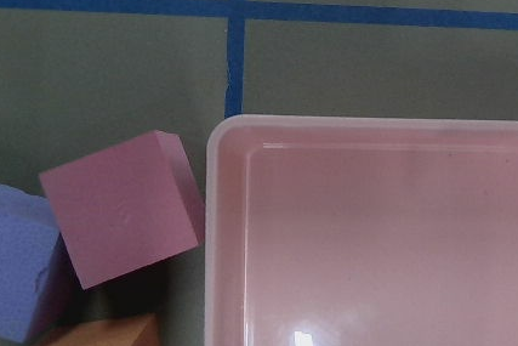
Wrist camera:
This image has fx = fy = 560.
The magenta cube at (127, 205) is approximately 7.1 centimeters in width.
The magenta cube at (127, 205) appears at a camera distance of 27.1 centimeters.
